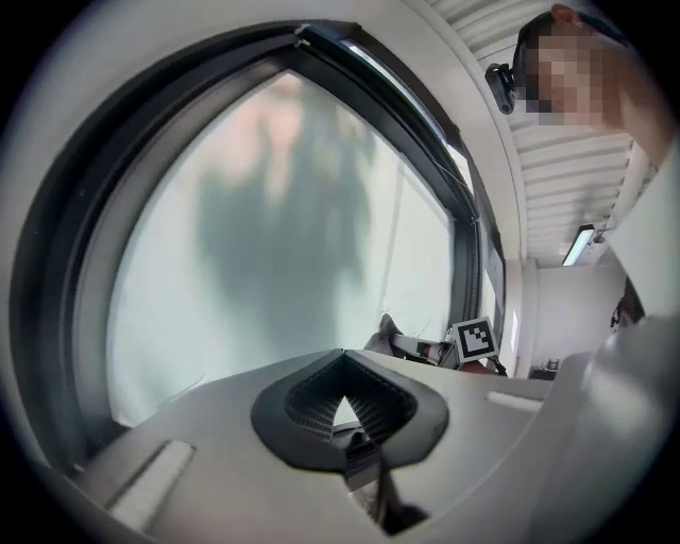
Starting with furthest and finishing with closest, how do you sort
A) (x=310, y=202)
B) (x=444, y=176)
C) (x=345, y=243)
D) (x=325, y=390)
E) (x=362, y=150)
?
(x=444, y=176), (x=362, y=150), (x=345, y=243), (x=310, y=202), (x=325, y=390)

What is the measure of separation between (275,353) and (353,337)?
13.4 centimetres

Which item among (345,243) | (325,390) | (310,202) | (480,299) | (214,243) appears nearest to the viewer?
(325,390)

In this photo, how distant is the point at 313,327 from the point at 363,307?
0.336 feet

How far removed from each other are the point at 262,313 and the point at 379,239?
25.4 cm

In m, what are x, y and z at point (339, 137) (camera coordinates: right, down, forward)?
(-0.005, -0.278, 0.283)

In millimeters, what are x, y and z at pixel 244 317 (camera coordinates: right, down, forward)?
(-120, 60, 178)

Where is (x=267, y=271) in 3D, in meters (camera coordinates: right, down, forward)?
(-0.097, 0.003, 0.198)

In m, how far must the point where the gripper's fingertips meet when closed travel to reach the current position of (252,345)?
0.147

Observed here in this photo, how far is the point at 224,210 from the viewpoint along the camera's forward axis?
0.169 m

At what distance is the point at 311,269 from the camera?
0.235 metres

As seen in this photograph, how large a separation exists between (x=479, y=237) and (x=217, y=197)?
0.849 meters

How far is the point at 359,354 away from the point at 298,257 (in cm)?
16.4

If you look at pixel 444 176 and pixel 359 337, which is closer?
pixel 359 337

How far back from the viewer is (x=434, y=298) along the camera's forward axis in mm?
456

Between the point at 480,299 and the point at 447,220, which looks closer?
the point at 480,299

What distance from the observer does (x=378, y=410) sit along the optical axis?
0.071m

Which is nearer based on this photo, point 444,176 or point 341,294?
point 341,294

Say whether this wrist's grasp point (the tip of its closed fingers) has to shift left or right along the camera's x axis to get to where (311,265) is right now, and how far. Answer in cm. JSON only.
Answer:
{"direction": "left", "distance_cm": 5.2}

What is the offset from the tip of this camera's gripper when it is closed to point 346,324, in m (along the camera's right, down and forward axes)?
(0.001, 0.041, 0.154)

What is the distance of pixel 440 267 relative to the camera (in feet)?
1.617

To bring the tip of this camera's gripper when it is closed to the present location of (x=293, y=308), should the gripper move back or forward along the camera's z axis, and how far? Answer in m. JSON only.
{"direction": "forward", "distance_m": 0.105}

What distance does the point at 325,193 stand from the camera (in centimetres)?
25.7

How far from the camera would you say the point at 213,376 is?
0.474 feet

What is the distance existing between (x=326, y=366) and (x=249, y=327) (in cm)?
14.5

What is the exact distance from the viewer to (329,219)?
0.258m

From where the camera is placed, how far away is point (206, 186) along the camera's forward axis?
15.5 cm
